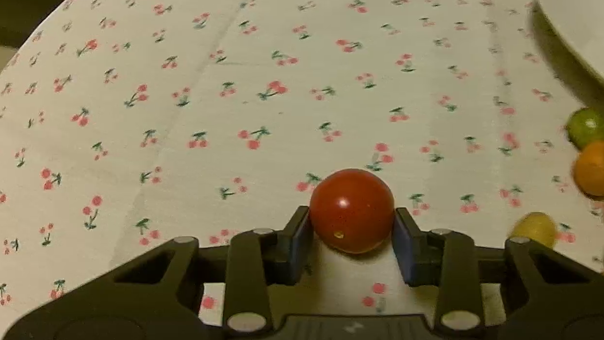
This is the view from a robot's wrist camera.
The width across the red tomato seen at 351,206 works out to 3.4 cm.
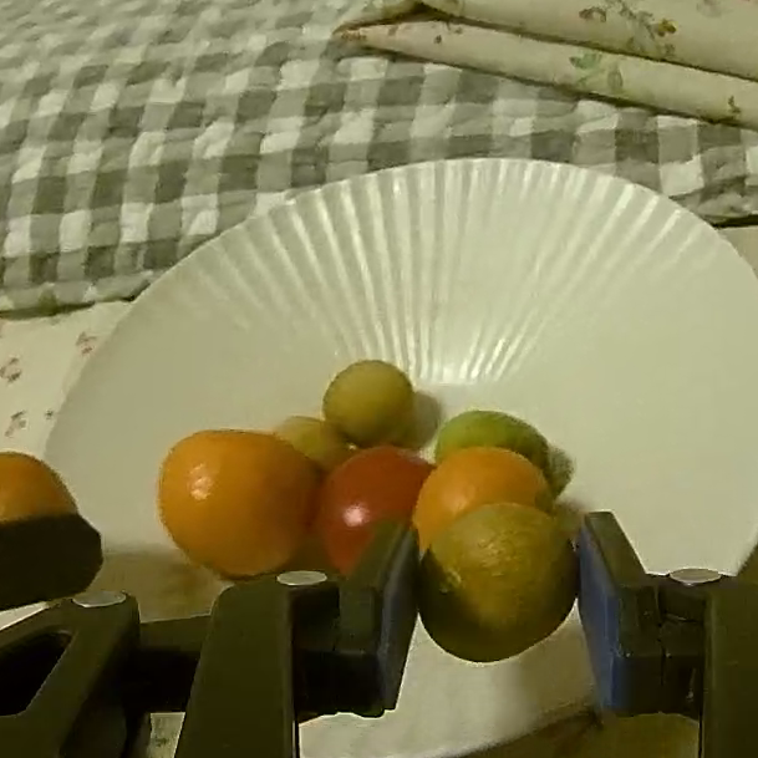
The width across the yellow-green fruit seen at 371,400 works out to 2.6 cm.
